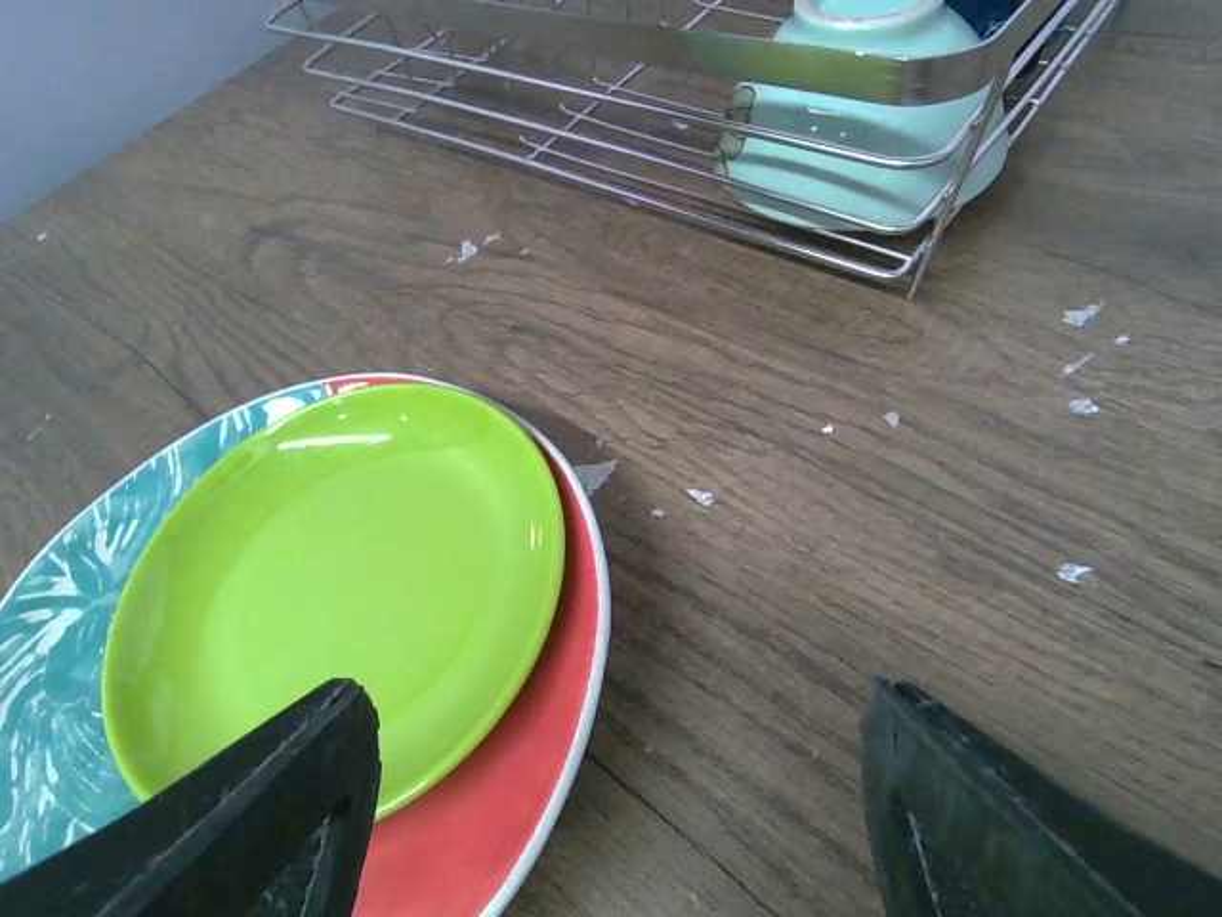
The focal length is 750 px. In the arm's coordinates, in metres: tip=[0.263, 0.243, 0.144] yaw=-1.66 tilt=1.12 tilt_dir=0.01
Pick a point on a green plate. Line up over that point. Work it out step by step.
Green plate: pixel (375, 543)
Where the gripper would land: (713, 891)
Gap right in the image ~ -0.104 m
Gap up in the image ~ 0.100 m
Image right, in the arm's axes = (cos(yaw), sin(yaw)) = (cos(-1.66), sin(-1.66)) = (-0.089, -0.996)
Image up, in the arm's axes = (-sin(yaw), cos(yaw)) = (0.996, -0.089)
Move = gap right * image right + gap up * image up = -0.104 * (-0.089, -0.996) + 0.100 * (0.996, -0.089) = (0.109, 0.095) m
Target = tip + move = (0.263, 0.243) + (0.109, 0.095) = (0.372, 0.338) m
Distance to move = sqrt(0.109**2 + 0.095**2) = 0.145 m
Already lined up (within 0.02 m)? 0.145 >= 0.02, so no
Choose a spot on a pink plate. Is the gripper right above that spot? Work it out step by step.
Pink plate: pixel (451, 854)
Where the gripper would land: (713, 891)
Gap right in the image ~ -0.062 m
Gap up in the image ~ 0.005 m
Image right, in the arm's axes = (cos(yaw), sin(yaw)) = (cos(-1.66), sin(-1.66)) = (-0.089, -0.996)
Image up, in the arm's axes = (-sin(yaw), cos(yaw)) = (0.996, -0.089)
Move = gap right * image right + gap up * image up = -0.062 * (-0.089, -0.996) + 0.005 * (0.996, -0.089) = (0.010, 0.061) m
Target = tip + move = (0.263, 0.243) + (0.010, 0.061) = (0.273, 0.304) m
Distance to move = sqrt(0.010**2 + 0.061**2) = 0.062 m
Lined up (within 0.02 m)? 0.062 >= 0.02, so no
